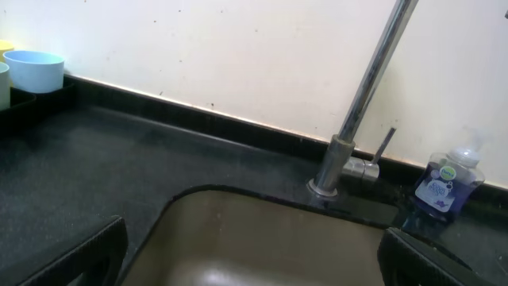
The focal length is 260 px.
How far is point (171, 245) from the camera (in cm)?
32.7
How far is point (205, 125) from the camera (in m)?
0.491
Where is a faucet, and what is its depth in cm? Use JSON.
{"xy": [339, 164], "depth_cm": 39.7}
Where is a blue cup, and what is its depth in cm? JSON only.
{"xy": [36, 72], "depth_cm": 40.9}
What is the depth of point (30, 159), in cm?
33.2
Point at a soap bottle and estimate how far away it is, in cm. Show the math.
Location: (450, 179)
Edge pixels: (425, 210), (480, 138)
Size in pixels = sqrt((480 - 425)^2 + (210 - 138)^2) = 91 px
Real size ≈ 14.9 cm
Depth = focal length * real size / size in pixels = 260 * 14.9 / 91 = 42.6 cm
